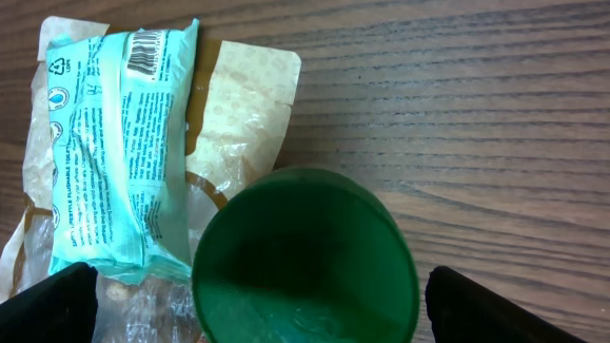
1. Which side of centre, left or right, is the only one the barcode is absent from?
right
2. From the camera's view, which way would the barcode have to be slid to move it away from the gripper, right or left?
left
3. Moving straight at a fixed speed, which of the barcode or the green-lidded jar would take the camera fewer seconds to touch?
the green-lidded jar
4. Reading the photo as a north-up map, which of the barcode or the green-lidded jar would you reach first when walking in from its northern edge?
the barcode
